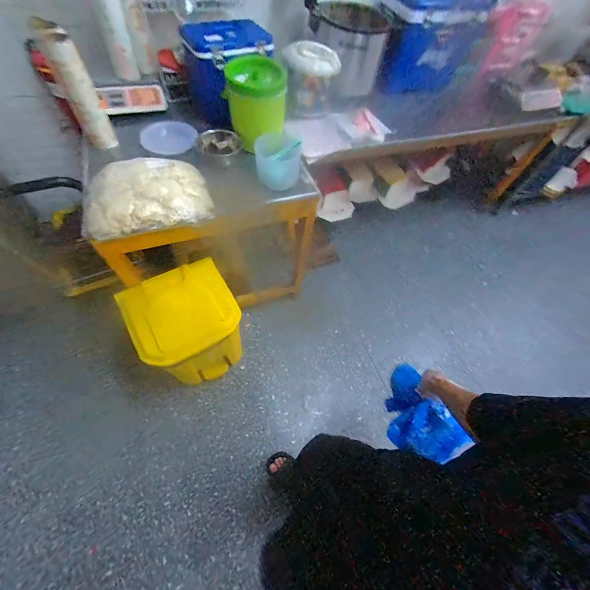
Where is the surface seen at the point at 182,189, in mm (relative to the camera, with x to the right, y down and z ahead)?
(-367, -345, 884)

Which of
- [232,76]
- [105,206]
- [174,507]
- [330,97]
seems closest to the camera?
[105,206]

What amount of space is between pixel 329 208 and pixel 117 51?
1421mm

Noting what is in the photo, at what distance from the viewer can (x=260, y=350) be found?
5.004 feet

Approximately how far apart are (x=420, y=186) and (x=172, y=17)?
66.32 inches

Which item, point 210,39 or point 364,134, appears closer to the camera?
point 210,39

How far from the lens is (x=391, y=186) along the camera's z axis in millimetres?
2027

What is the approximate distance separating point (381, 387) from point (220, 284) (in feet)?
2.901

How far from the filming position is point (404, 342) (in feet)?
3.835

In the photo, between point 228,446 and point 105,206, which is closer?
point 105,206

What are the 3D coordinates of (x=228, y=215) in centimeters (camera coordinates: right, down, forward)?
(-33.9, -40.4, 137.1)

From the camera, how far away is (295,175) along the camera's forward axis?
1.082 metres

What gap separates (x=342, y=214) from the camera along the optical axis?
212.3 cm

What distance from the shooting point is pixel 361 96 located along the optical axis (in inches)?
63.33

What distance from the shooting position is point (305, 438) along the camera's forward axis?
1363 mm

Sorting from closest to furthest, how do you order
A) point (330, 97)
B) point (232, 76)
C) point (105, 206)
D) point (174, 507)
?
point (105, 206)
point (232, 76)
point (174, 507)
point (330, 97)

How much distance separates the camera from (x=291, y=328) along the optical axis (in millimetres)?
1542

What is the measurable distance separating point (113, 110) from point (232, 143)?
668 mm

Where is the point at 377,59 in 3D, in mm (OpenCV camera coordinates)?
(487, -1396, 1603)

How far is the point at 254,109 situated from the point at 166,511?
67.77 inches

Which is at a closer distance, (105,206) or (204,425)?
(105,206)

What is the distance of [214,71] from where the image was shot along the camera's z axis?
1143 mm

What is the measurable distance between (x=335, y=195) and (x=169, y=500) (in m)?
2.035
